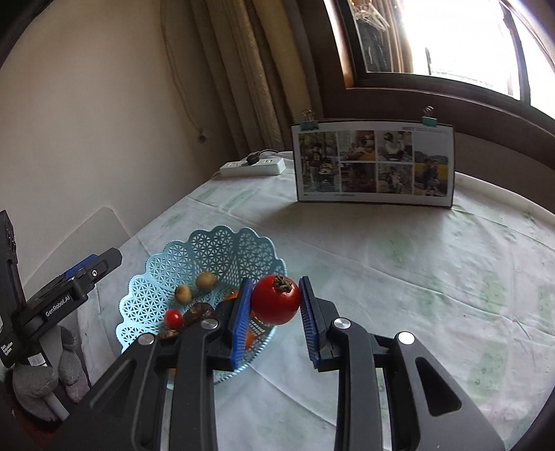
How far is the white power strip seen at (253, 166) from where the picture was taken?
Around 532 millimeters.
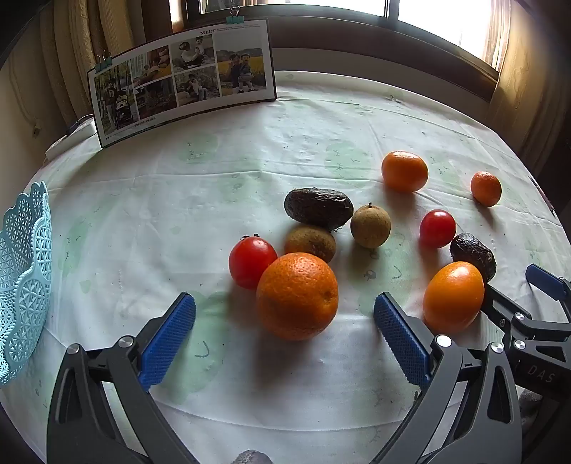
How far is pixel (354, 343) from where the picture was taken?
Around 100 millimeters.
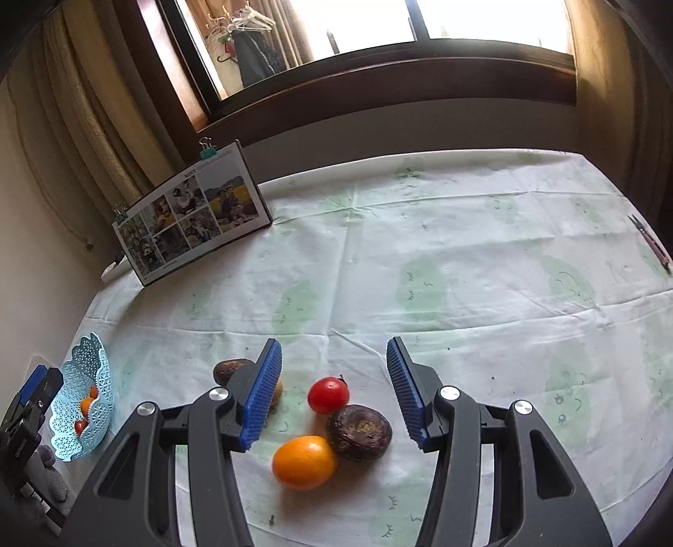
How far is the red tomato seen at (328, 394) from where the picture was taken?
Around 161 millimeters.
